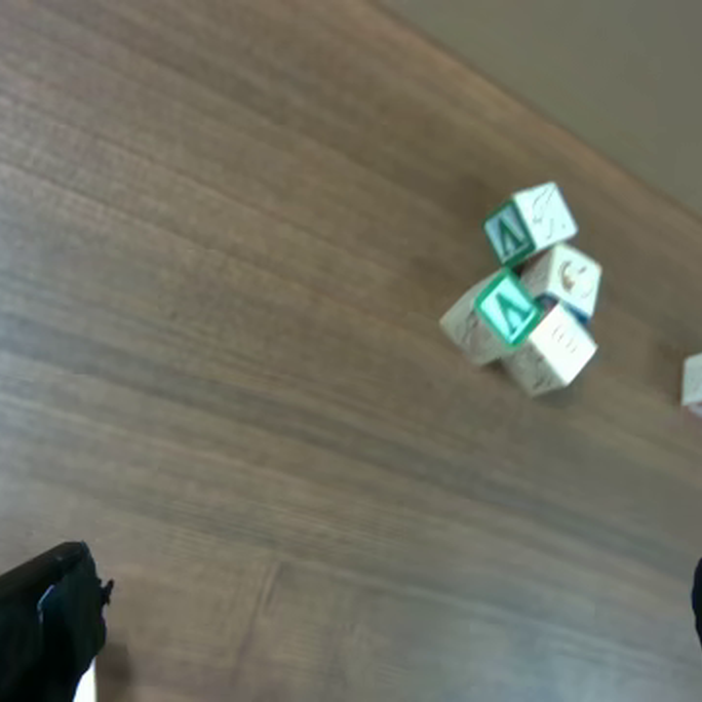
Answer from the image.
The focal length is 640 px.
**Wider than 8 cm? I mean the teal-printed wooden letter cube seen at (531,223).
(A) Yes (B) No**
B

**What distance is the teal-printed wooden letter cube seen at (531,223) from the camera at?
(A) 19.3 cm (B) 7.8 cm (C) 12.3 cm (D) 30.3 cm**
D

